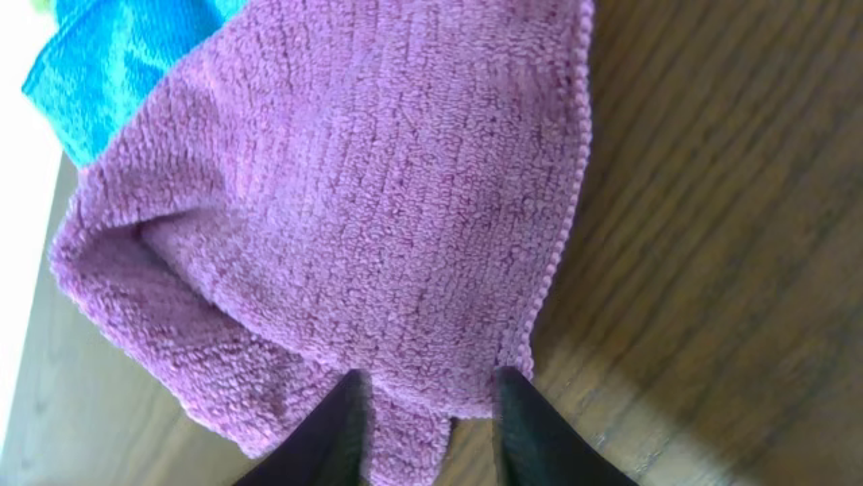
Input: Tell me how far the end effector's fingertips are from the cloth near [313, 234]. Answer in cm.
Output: ~6.6 cm
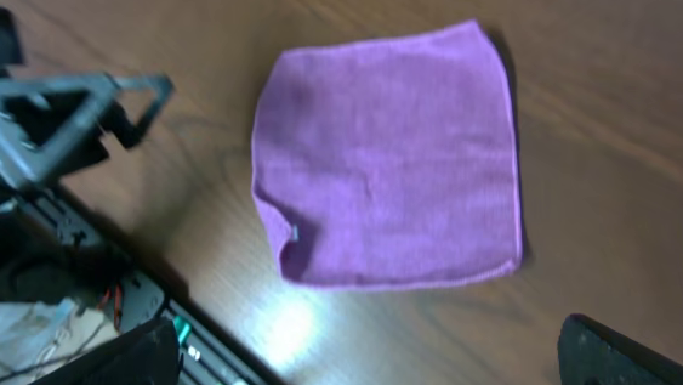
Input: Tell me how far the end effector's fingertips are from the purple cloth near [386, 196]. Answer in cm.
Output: ~34.4 cm
